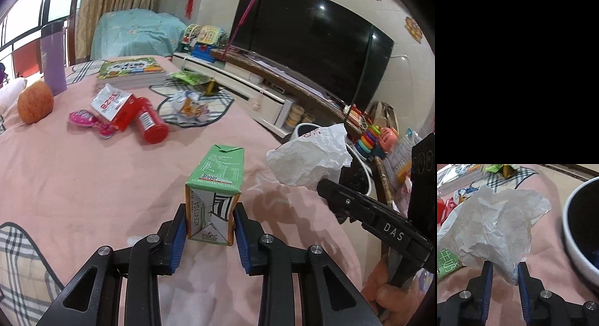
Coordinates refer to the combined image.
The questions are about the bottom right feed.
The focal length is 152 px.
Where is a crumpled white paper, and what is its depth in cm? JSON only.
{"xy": [493, 227], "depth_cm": 11.7}
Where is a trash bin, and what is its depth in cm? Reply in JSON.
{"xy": [579, 254], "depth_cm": 12.4}
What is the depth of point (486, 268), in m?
0.107
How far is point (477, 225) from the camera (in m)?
0.117
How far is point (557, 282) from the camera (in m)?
0.138
